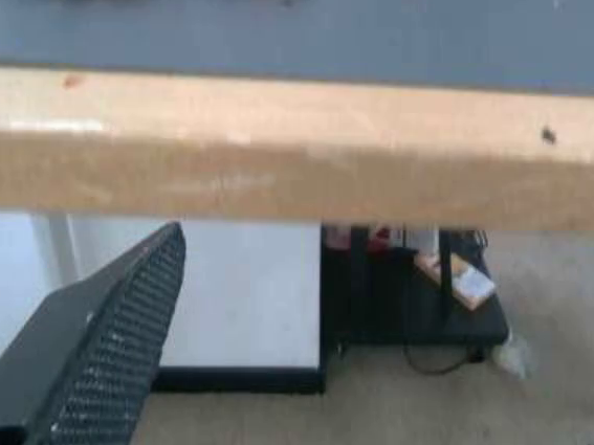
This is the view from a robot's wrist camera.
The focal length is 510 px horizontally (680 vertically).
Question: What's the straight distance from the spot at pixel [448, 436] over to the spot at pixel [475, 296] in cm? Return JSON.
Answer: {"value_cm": 28.2}

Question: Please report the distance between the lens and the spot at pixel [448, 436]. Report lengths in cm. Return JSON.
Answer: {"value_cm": 107.1}

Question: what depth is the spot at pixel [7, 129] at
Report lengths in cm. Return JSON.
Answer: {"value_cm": 16.3}

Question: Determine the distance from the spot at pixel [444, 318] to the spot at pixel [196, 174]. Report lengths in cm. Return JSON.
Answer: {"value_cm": 113.9}

